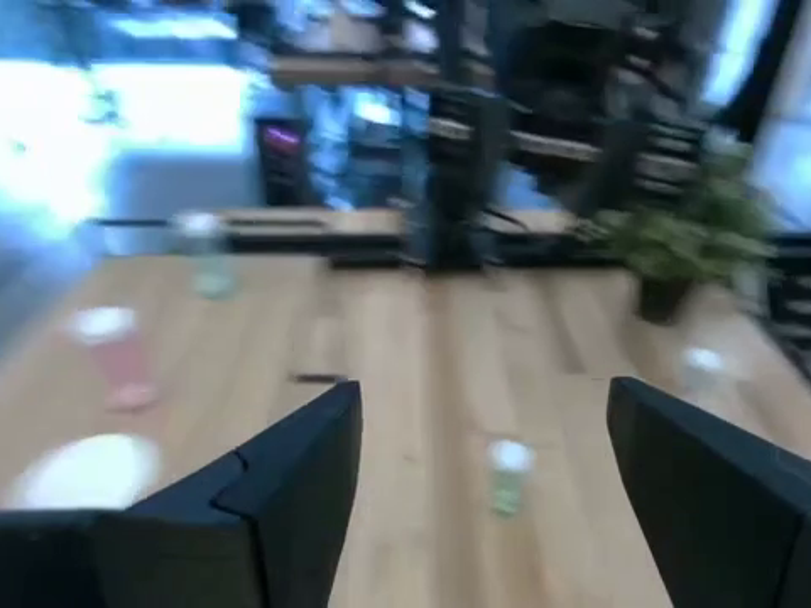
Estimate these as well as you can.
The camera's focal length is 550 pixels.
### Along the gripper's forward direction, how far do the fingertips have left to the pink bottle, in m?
Approx. 0.18 metres

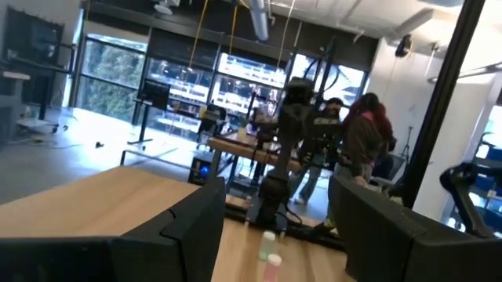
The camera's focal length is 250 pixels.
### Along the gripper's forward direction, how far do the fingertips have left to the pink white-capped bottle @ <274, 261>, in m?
Approx. 0.29 metres

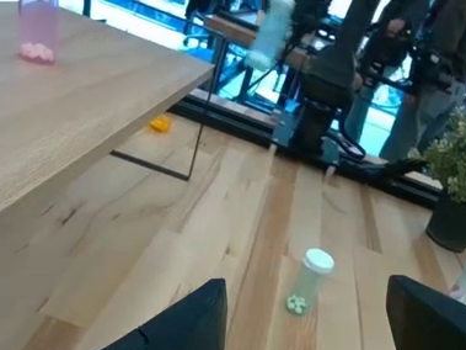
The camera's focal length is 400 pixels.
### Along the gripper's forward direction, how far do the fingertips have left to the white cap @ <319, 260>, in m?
Approx. 0.22 metres

